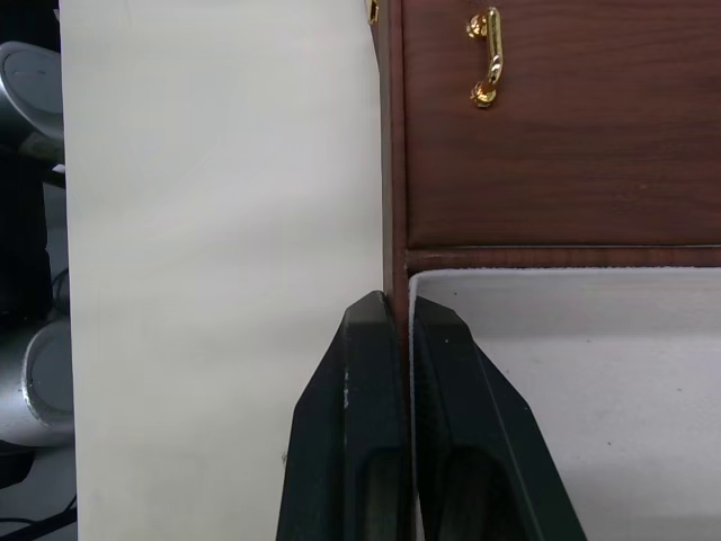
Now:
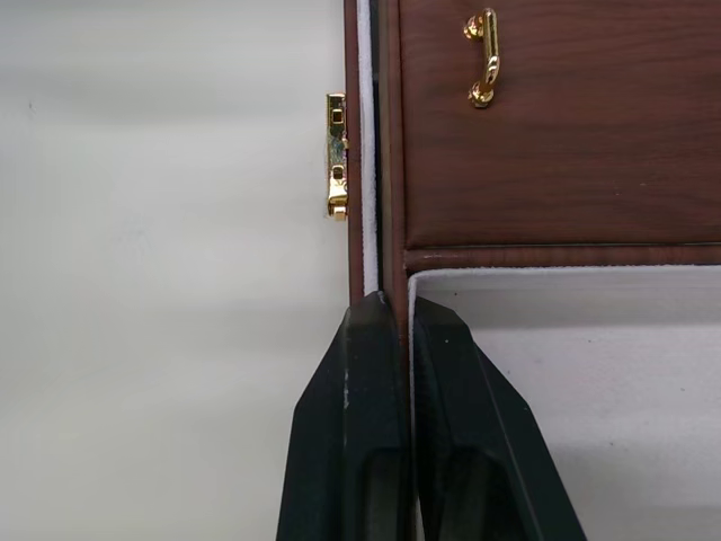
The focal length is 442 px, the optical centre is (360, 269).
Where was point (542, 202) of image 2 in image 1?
moved
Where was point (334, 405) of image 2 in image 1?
on the gripper
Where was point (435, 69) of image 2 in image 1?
moved
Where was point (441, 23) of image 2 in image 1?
moved
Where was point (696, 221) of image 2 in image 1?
moved
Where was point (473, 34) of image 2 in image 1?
moved
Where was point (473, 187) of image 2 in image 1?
moved
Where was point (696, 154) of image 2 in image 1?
moved
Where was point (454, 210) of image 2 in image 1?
moved
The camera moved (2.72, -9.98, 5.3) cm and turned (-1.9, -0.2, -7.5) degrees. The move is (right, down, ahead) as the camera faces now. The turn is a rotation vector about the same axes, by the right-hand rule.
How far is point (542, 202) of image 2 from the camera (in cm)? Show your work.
Match in image 1: it moved, so can't triangulate
Estimated depth ≈ 8.6 cm
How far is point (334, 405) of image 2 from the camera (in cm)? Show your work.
Match in image 1: it moves with the camera, so can't triangulate
Estimated depth ≈ 6.5 cm
